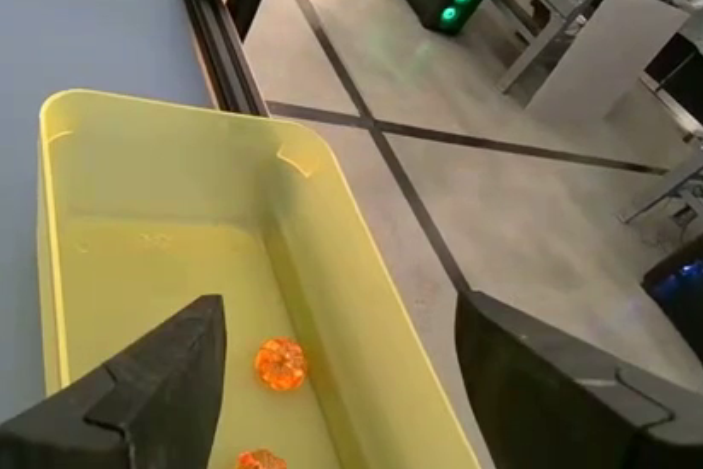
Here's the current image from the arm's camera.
Q1. What's the along-axis gap between the gripper tips and the yellow tray seen at [197, 202]?
A1. 16.9 cm

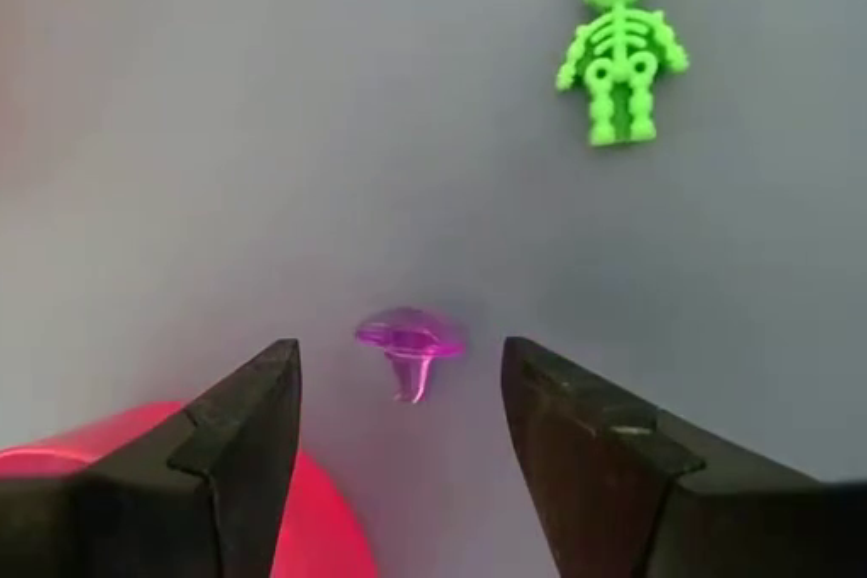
Q2. What's the along-axis gap between the gripper tips and the small purple trinket seen at [415, 337]?
A2. 1.8 cm

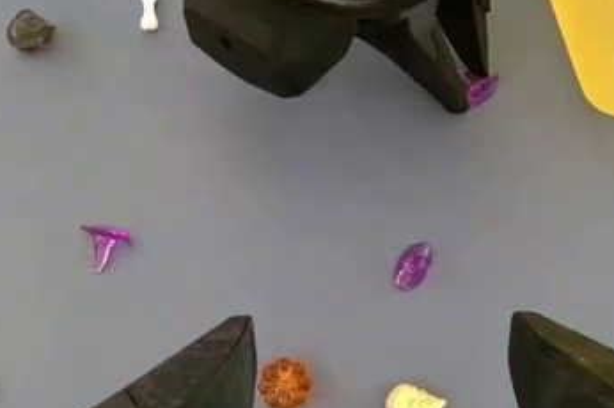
Q3. What's the along-axis gap between the gripper tips and the small purple trinket seen at [412, 265]?
A3. 15.2 cm

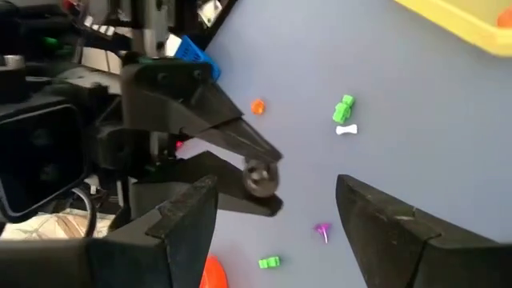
Q4. What's the along-axis gap between the gripper tips and the yellow tray seen at [466, 17]?
A4. 16.0 cm

